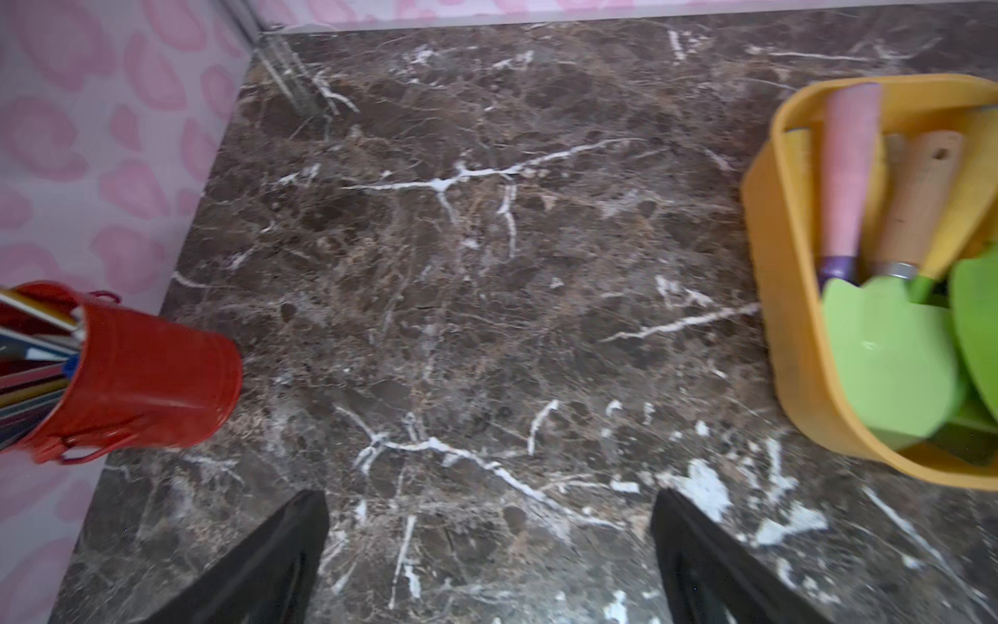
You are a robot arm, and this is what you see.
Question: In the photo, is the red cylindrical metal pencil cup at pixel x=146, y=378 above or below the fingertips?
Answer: above

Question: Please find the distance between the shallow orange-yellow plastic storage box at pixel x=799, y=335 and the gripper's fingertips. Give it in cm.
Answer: around 22.9 cm

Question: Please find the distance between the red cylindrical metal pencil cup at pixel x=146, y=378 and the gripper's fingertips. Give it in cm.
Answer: around 25.9 cm

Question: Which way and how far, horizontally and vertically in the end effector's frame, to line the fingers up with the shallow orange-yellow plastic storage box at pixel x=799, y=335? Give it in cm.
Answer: right: 19.2 cm, then down: 2.1 cm

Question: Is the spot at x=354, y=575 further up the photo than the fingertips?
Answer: no

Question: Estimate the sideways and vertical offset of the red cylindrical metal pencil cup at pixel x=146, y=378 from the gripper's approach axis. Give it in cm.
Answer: left: 22.2 cm, then down: 5.2 cm

